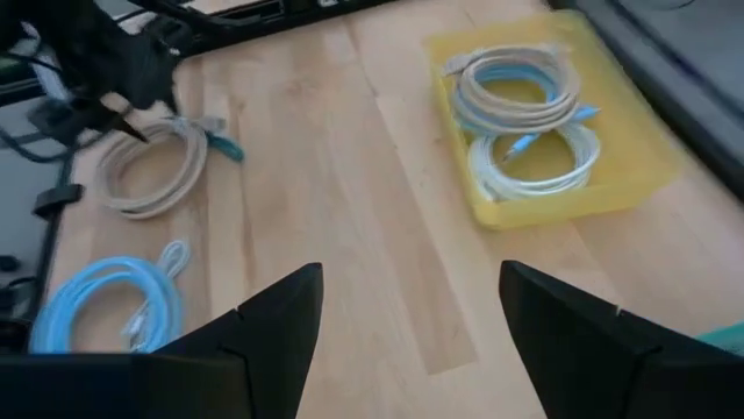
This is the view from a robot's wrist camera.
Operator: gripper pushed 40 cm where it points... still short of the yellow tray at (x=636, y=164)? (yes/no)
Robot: no
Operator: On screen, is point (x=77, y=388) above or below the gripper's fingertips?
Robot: below
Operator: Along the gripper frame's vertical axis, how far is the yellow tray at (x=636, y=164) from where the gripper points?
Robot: down by 3.7 cm
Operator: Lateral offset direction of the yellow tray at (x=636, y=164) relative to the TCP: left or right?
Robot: right
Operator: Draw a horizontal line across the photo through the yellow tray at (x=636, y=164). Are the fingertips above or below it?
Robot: below
